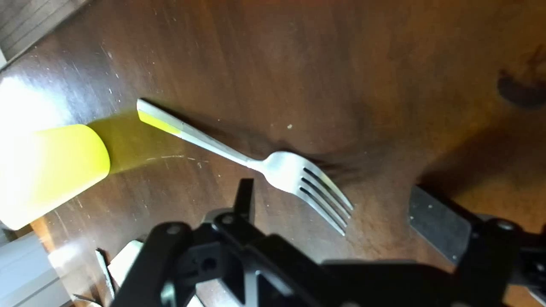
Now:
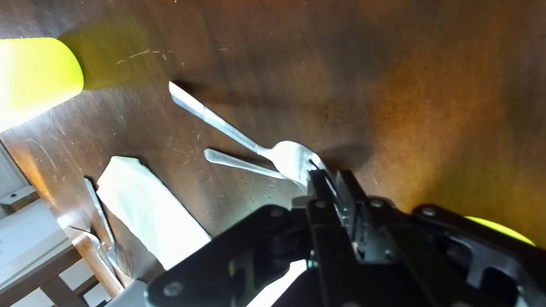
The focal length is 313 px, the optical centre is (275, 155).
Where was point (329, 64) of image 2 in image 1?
[388, 212]
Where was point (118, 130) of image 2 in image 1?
[140, 217]
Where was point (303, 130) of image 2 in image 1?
hidden
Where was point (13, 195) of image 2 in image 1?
hidden
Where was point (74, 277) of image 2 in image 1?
out of view
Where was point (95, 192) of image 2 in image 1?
[106, 266]
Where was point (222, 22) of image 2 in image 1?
[268, 148]
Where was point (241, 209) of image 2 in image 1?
out of view
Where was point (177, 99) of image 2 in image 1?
hidden
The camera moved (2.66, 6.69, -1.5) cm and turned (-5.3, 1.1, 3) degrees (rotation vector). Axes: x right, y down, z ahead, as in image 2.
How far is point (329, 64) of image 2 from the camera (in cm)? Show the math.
Match in image 1: (388, 212)
Lens distortion: small
Corrected for the turn = (388, 212) rotated by (5.3, -1.1, -3) degrees = (382, 177)
Shift in y = 177 - 64 = 113 px
Pixels from centre = 177 - 155 = 22 px
Depth = (focal length * move down - pixels from centre * move ahead) / shift = (313 * 6.69 - 22 * (-1.5)) / 113 = (2093.97 - (-33)) / 113 = 2126.97 / 113 = 18.8 cm
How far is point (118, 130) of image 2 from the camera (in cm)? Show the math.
Match in image 1: (140, 217)
Lens distortion: small
Corrected for the turn = (140, 217) rotated by (5.3, -1.1, -3) degrees = (138, 195)
Shift in y = 195 - 130 = 65 px
Pixels from centre = 195 - 155 = 40 px
Depth = (focal length * move down - pixels from centre * move ahead) / shift = (313 * 6.69 - 40 * (-1.5)) / 65 = (2093.97 - (-60)) / 65 = 2153.97 / 65 = 33.1 cm
